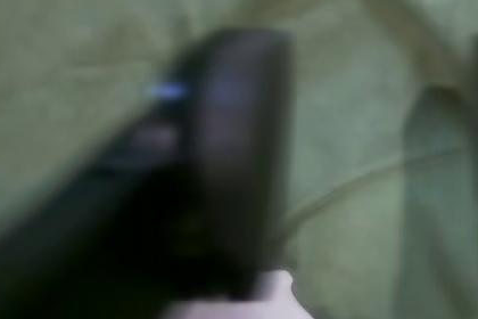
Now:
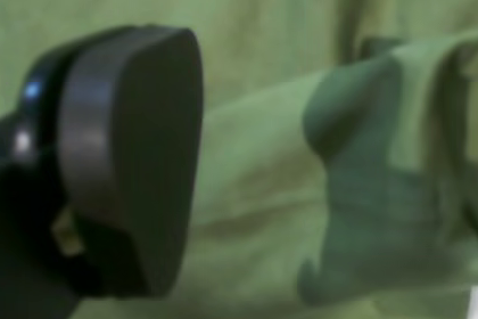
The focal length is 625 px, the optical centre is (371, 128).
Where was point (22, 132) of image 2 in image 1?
on the gripper
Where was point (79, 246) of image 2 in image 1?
on the gripper
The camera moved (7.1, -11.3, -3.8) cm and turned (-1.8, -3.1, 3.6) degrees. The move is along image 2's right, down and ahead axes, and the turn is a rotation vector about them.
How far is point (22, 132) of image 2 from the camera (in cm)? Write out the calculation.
Same point in image 1: it moves with the camera, so can't triangulate
Depth by eye ≈ 7.5 cm
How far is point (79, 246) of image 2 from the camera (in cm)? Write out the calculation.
Same point in image 1: it moves with the camera, so can't triangulate
Depth by eye ≈ 8.0 cm
